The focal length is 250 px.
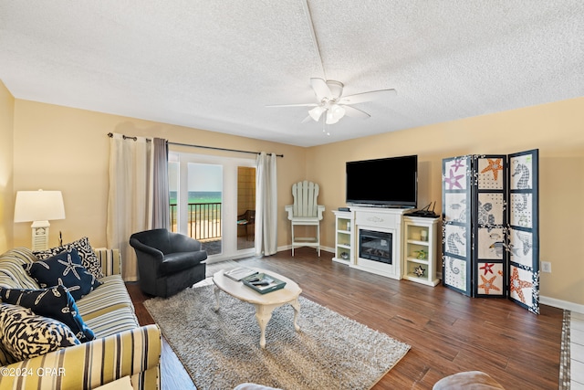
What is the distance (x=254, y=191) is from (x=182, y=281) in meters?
2.39

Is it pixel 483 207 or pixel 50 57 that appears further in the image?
pixel 483 207

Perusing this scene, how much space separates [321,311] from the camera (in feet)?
9.00

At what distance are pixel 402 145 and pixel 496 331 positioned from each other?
2916 mm

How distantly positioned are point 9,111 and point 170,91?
184 cm

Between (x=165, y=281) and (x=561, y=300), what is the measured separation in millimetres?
4670

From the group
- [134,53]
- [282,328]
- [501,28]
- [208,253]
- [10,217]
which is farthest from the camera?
[208,253]

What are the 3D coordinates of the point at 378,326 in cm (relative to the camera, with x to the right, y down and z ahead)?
(86, 131, 247)

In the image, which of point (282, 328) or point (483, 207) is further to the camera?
point (483, 207)

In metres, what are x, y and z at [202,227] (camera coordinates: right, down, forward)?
(-1.70, 0.62, 4.66)

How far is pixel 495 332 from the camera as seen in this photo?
2371 mm

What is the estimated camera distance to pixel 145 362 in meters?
1.21

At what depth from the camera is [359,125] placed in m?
4.04

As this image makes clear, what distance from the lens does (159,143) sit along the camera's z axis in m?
3.82

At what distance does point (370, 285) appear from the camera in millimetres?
3582

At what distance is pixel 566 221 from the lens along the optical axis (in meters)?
2.85

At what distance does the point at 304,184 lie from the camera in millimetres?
5645

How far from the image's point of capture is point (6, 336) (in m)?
1.04

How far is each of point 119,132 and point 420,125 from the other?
15.2ft

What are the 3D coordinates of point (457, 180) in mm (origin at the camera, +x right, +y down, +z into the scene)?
(2256, -199, 3361)

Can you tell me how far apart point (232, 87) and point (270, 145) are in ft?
9.09

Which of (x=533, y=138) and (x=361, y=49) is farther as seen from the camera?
(x=533, y=138)

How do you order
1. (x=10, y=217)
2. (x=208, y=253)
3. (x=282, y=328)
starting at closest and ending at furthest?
(x=282, y=328)
(x=10, y=217)
(x=208, y=253)
